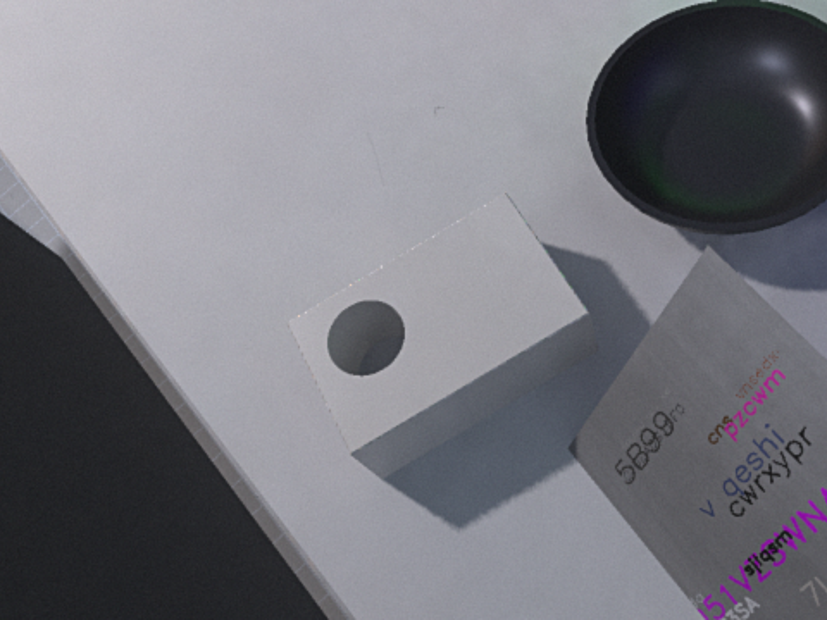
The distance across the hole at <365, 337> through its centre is 3 cm.
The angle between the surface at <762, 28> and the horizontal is 63°.
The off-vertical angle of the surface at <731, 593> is 39°.
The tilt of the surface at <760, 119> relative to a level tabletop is 0°.
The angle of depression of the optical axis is 62°.
